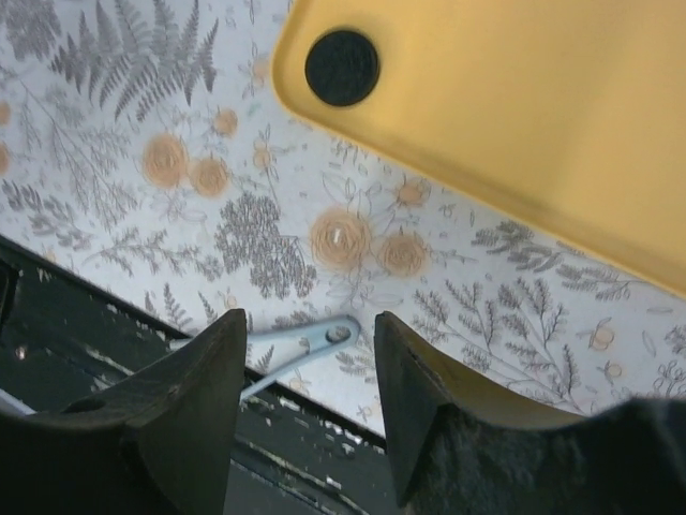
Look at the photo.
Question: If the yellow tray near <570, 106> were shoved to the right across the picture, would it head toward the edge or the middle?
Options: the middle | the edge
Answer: the edge

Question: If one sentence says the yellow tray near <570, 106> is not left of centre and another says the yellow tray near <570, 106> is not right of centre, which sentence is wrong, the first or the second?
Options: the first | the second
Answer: the second

